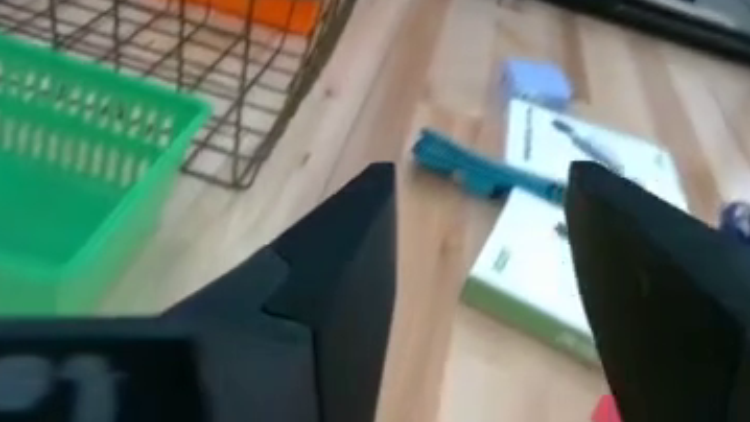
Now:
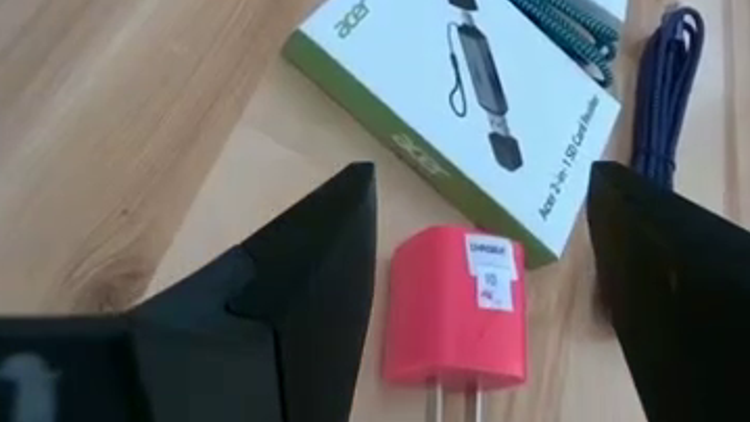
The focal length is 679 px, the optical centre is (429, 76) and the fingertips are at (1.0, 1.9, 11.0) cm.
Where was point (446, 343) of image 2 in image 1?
out of view
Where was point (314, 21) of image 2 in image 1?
[478, 267]
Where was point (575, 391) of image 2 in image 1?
out of view
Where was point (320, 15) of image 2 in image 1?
[480, 263]
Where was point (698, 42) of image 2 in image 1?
out of view
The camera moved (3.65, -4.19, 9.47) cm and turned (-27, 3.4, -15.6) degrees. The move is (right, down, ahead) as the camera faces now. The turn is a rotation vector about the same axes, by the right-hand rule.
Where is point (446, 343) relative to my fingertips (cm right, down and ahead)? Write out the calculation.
Same point in image 1: out of view, so can't triangulate
Estimated depth ≈ 17.4 cm
Right of the camera = (x - centre x) × depth / focal length = (446 - 429) × 17.4 / 679 = 0.4 cm
Down from the camera = (y - centre y) × depth / focal length = (343 - 76) × 17.4 / 679 = 6.8 cm
Offset = (right, down, depth) - fingertips = (0.4, 6.8, 17.4) - (1.0, 1.9, 11.0) = (-0.6, 4.9, 6.4) cm
Between the fingers? no
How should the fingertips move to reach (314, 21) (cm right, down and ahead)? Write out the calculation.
Same point in image 1: (478, 267)
Lens distortion: small
Without the rotation = (478, 267) rotated by (27, -3.4, 15.6) degrees = (428, -55)
Shift in x = 428 - 314 = 114 px
Pixels from centre = 428 - 429 = -1 px
Depth = (focal length × move right - pixels from centre × move ahead) / shift = (679 × 3.65 - (-1) × 9.47) / 114 = (2478.35 - (-9.47)) / 114 = 2487.82 / 114 = 21.8 cm
Right of the camera = (x - centre x) × depth / focal length = (314 - 429) × 21.8 / 679 = -3.7 cm
Down from the camera = (y - centre y) × depth / focal length = (21 - 76) × 21.8 / 679 = -1.8 cm
Offset = (right, down, depth) - fingertips = (-3.7, -1.8, 21.8) - (1.0, 1.9, 11.0) = (-4.7, -3.7, 10.8) cm
Between the fingers? no
